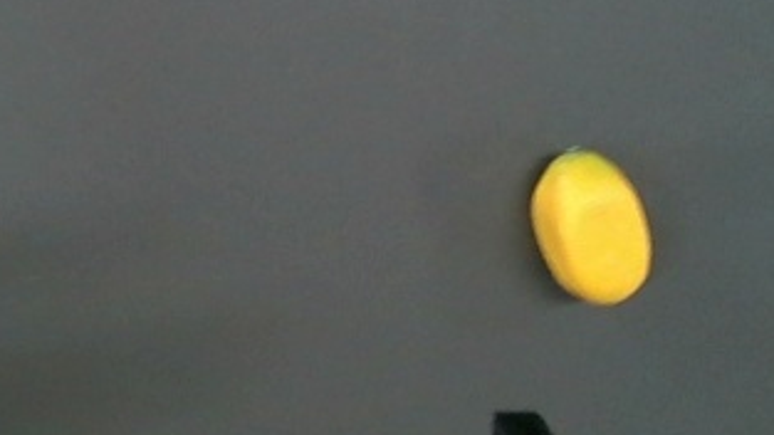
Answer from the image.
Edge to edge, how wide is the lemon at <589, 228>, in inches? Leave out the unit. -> 2.3
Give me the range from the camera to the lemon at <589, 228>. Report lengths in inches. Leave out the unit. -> 19.0
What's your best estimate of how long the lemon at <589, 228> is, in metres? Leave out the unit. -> 0.083
